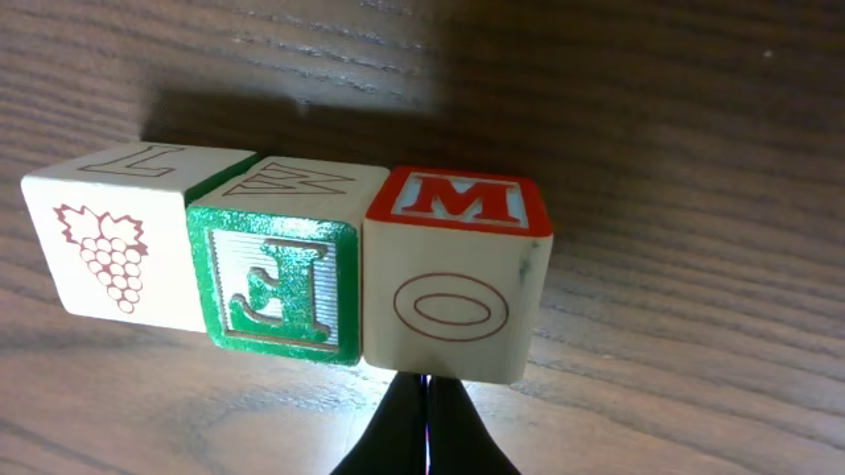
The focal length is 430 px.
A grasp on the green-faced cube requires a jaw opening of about 2.8 cm.
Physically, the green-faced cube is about 3.9 cm in length.
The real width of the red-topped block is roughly 2.8 cm.
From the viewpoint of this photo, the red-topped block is 6.6 cm away.
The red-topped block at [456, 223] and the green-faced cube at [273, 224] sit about 2.8 cm from each other.
